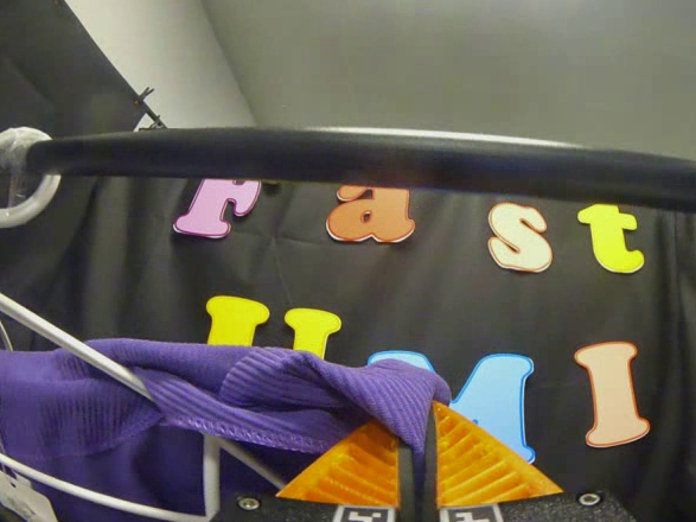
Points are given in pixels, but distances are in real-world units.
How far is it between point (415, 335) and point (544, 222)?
1.693 ft

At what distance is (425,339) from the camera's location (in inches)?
31.43

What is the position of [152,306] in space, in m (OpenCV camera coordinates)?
(-0.517, 0.144, 0.898)

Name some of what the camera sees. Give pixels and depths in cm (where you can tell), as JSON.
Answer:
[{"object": "garment", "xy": [48, 419]}, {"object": "rail", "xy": [427, 164], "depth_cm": 9.6}, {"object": "hanger", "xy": [12, 312]}]

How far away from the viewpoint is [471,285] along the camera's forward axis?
857mm

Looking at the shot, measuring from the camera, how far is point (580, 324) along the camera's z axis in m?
0.753

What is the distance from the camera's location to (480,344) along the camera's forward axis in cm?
77.4

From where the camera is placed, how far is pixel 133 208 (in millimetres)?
992

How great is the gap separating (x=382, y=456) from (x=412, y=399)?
3.4cm

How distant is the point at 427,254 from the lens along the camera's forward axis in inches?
36.00

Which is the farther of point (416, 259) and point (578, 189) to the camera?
point (416, 259)

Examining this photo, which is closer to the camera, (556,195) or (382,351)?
(556,195)

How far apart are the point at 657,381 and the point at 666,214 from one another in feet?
1.988

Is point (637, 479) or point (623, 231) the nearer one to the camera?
point (637, 479)

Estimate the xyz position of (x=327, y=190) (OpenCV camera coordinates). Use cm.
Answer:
(-5.9, -22.1, 104.4)

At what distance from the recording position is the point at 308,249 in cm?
94.6

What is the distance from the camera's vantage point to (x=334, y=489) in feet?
0.299

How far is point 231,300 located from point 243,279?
6.8cm
